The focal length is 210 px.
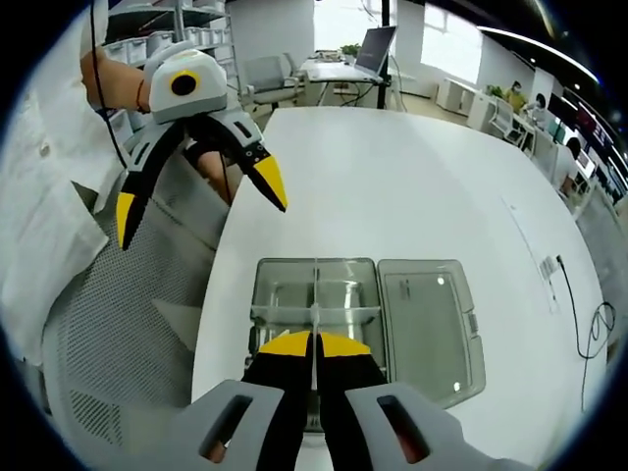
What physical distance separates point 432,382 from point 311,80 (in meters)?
0.814

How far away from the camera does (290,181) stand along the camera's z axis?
0.355 metres

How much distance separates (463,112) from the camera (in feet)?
9.777

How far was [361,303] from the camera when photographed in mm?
220

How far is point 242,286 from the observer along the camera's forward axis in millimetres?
238

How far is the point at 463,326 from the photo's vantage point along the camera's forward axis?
17.2cm

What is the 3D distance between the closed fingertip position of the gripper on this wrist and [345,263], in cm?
9.3

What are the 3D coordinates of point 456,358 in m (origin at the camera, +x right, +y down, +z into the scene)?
(0.148, 0.124, 0.152)

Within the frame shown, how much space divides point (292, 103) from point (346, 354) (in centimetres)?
317.6

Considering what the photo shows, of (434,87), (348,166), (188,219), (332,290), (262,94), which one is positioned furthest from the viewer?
(434,87)

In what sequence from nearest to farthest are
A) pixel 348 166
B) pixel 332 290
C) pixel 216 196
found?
pixel 332 290 → pixel 216 196 → pixel 348 166

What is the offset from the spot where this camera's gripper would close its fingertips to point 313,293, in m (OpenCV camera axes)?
(-0.006, -0.001, 0.103)

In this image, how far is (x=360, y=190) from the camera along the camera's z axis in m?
0.336

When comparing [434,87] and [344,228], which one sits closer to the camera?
[344,228]

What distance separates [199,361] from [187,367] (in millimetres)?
25

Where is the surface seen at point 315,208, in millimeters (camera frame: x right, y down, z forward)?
(1, -48, 312)

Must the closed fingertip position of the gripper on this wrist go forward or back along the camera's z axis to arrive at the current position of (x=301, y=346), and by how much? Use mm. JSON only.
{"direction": "back", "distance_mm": 38}

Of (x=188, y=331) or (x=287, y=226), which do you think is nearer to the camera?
(x=188, y=331)

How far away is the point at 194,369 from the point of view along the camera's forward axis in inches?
6.78

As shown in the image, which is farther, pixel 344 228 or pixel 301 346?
pixel 344 228

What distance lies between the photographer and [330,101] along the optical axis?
236.3 cm

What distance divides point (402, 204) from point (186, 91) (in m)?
0.330

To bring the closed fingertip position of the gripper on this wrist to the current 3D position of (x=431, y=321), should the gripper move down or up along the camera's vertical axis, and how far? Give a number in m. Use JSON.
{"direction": "down", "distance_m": 0.023}

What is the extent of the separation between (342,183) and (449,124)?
2.125 feet

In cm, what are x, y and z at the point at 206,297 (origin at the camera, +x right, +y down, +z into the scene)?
(-13.5, 7.2, 22.7)

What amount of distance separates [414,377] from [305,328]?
0.395 ft

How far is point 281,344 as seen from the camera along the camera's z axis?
88mm
